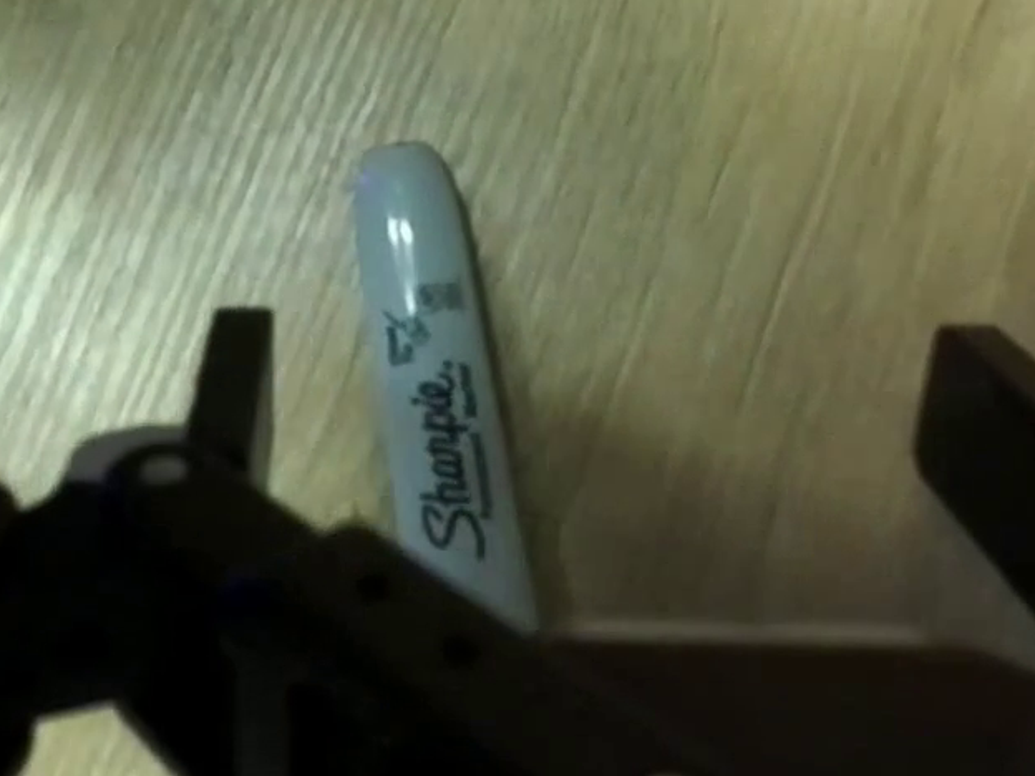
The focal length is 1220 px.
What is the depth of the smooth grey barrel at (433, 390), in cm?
21.7
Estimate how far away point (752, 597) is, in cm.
21.6
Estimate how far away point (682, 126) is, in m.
0.224
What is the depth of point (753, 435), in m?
0.218
